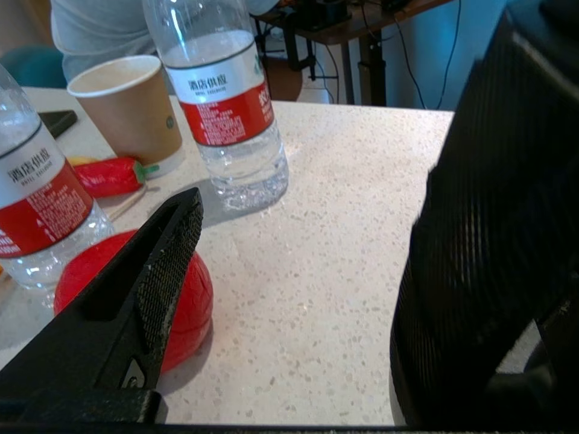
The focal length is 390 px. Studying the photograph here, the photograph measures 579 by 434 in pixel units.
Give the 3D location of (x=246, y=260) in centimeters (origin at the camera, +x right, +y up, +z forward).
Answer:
(-3.0, -3.1, 28.3)

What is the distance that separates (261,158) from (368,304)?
137 millimetres

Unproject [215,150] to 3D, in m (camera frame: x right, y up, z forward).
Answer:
(-0.053, 0.048, 0.289)

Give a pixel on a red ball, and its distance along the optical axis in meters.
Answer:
(196,301), 0.203 meters

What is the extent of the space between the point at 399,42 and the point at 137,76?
4.365 feet

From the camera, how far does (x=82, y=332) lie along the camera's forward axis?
76mm

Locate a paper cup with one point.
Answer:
(129,108)

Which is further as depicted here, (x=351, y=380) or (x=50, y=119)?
(x=50, y=119)

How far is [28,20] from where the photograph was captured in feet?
5.51

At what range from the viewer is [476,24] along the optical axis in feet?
4.32

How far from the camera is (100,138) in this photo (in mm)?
484

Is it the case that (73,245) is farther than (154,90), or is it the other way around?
(154,90)

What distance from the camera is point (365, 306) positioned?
0.23 metres

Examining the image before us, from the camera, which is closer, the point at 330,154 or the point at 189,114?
the point at 189,114

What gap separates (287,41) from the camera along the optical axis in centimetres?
88.7

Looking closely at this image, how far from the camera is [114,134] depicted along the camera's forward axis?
357mm

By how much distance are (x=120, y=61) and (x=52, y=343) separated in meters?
0.37

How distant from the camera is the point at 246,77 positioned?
263mm

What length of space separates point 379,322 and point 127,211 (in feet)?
0.80
